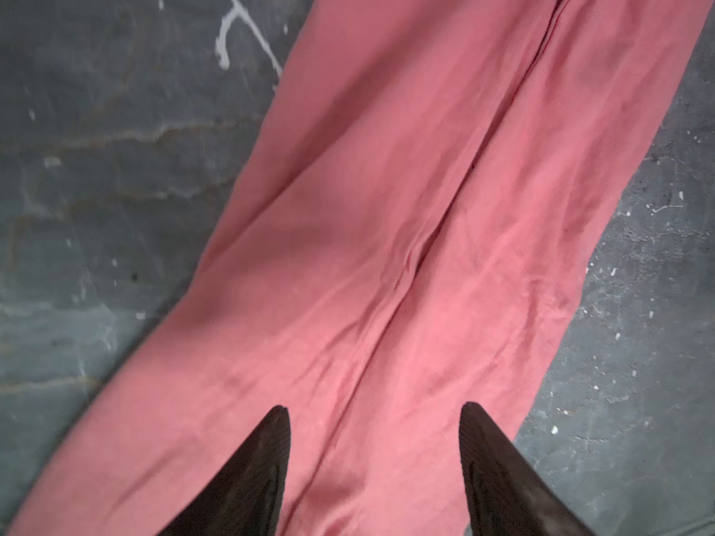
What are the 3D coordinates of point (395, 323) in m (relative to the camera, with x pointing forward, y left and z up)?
(0.168, -0.022, -0.029)

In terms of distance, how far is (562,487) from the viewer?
0.899 feet

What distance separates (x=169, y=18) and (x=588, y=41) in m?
0.222

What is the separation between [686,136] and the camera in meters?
0.235

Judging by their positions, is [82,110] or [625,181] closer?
[82,110]

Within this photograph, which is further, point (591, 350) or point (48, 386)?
point (591, 350)

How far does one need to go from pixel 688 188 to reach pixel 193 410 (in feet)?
1.357

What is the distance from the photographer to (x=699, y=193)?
259 millimetres

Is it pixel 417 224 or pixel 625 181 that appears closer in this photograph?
pixel 417 224

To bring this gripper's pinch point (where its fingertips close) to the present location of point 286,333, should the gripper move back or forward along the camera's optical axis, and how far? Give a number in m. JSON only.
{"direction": "forward", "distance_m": 0.056}

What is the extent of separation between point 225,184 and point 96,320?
0.230ft

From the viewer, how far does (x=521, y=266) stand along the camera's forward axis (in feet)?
0.615

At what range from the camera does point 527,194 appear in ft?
0.575

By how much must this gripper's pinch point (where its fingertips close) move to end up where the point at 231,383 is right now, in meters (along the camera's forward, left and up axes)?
(0.053, 0.065, -0.004)

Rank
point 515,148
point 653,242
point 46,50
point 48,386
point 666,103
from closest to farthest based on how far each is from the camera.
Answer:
point 46,50
point 48,386
point 515,148
point 666,103
point 653,242

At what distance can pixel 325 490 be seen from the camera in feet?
0.577

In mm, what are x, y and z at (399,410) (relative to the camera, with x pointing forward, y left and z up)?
(180, -26, -79)

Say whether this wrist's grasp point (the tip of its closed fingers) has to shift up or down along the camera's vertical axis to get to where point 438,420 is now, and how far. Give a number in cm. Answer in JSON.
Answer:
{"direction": "down", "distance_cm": 4.4}

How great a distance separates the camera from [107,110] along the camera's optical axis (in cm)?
11.3

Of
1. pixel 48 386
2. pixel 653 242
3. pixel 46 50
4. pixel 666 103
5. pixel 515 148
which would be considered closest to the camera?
pixel 46 50

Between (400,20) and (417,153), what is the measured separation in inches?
2.24

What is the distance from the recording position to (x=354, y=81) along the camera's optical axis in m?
0.136

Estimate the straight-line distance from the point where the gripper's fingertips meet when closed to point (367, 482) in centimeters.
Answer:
11.3

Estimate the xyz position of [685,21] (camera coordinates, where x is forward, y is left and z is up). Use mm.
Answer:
(200, -245, 172)

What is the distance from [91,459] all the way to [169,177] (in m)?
0.114

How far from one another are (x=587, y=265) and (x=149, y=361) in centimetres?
28.1

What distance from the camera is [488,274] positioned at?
0.178m
